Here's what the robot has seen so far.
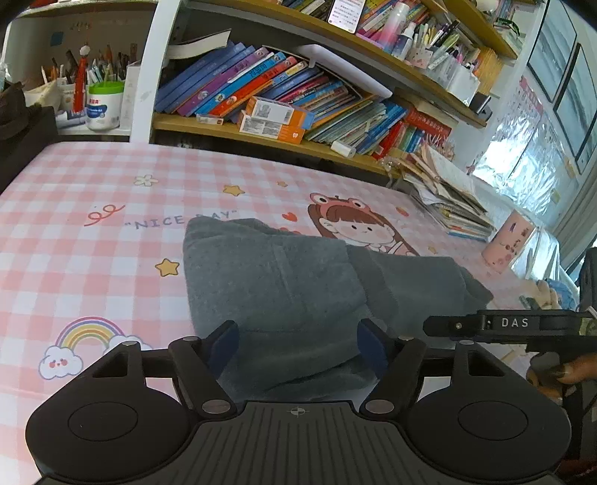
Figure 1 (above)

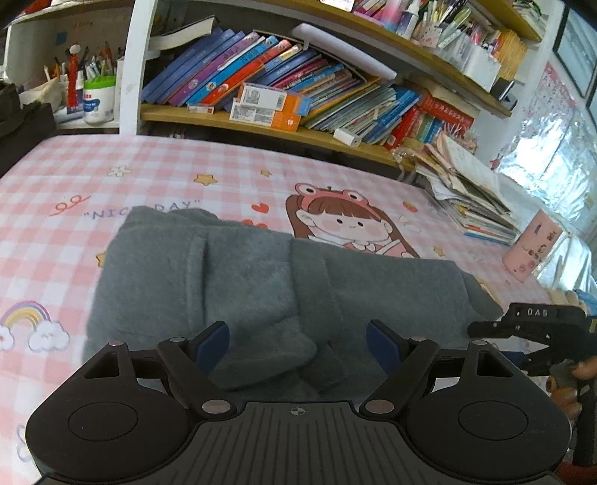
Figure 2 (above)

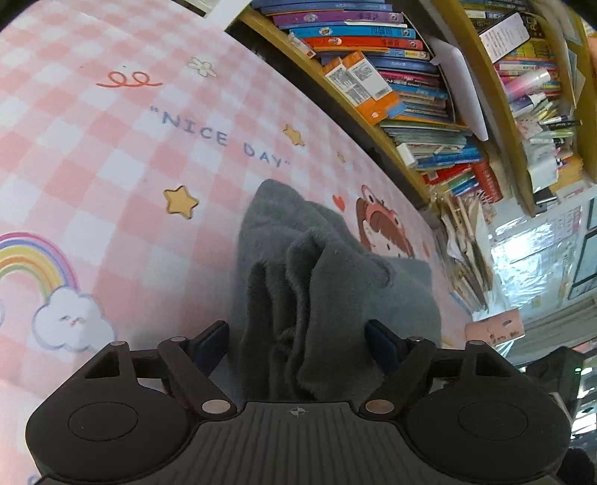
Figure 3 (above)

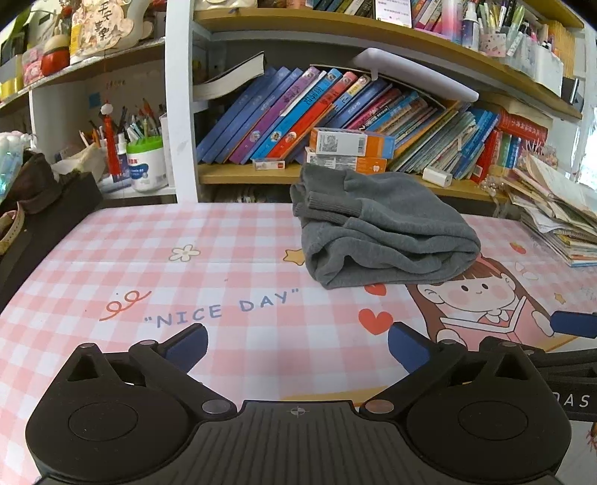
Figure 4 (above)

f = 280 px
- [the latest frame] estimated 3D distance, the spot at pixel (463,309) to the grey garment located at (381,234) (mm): 130
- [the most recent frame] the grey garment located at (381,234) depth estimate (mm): 268
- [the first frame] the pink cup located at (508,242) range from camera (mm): 573
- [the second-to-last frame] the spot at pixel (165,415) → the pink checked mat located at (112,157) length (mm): 162
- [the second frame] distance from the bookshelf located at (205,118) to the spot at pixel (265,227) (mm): 313
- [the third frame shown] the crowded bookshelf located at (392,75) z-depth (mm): 446
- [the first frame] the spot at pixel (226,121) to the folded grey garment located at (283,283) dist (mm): 499
